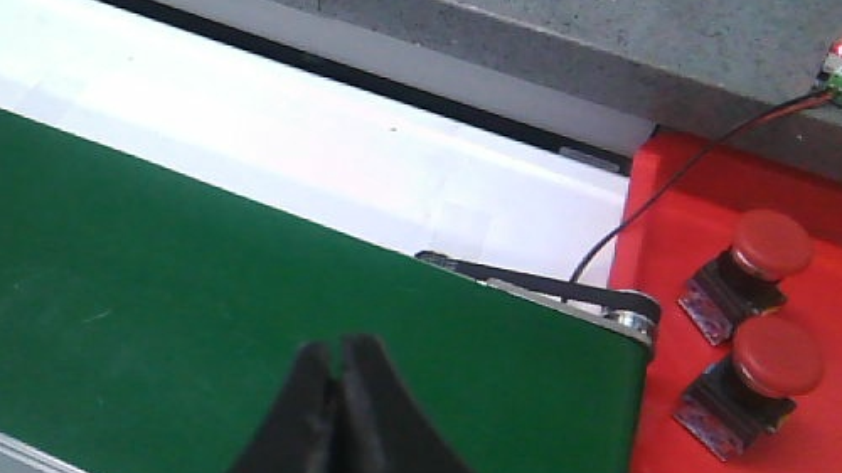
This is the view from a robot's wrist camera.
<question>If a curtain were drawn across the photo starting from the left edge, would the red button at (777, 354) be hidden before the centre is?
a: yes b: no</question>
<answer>b</answer>
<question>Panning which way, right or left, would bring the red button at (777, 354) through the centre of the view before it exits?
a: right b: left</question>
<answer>a</answer>
